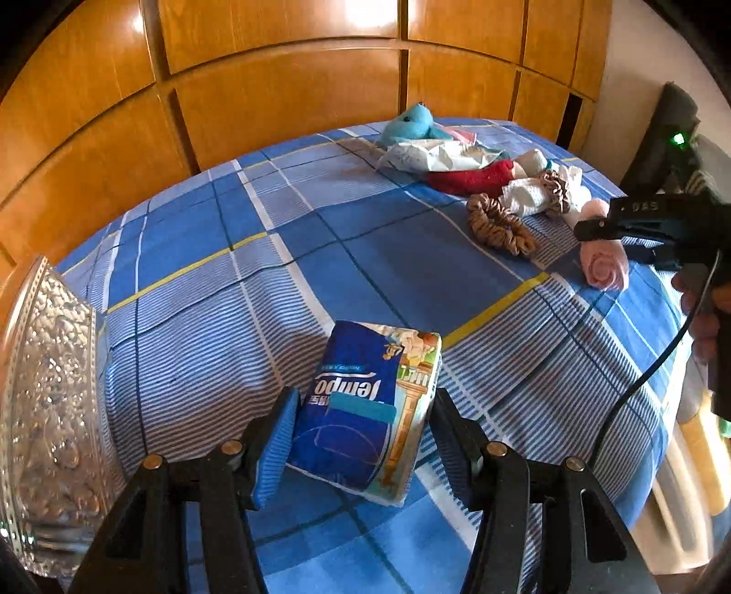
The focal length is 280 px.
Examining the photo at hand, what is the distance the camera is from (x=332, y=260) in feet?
0.654

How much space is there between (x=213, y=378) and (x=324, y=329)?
0.072 metres

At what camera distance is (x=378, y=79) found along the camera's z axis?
358 mm

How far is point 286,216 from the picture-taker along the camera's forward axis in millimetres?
233

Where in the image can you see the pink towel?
(603, 270)

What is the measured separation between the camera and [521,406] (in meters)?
0.129

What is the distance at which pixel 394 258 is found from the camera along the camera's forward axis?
7.86 inches

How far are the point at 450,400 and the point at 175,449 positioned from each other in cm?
14.2

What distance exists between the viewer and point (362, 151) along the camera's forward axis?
1.043 ft

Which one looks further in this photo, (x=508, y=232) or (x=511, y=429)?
(x=508, y=232)

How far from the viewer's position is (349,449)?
0.089 meters

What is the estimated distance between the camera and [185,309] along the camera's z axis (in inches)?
6.81

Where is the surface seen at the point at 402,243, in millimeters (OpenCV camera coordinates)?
(31, -58, 210)

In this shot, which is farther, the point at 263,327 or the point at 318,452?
the point at 263,327

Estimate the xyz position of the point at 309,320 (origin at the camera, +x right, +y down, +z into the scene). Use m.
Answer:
(-0.032, 0.001, 0.168)

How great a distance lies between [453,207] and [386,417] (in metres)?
0.218

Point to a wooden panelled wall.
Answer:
(274, 69)

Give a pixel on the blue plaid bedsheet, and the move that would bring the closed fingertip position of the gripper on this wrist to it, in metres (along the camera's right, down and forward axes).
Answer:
[219,256], offset (-0.117, -0.086, 0.074)

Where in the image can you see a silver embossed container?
[46,411]

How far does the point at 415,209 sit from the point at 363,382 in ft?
0.612

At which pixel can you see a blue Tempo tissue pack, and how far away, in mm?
[366, 407], 98 mm
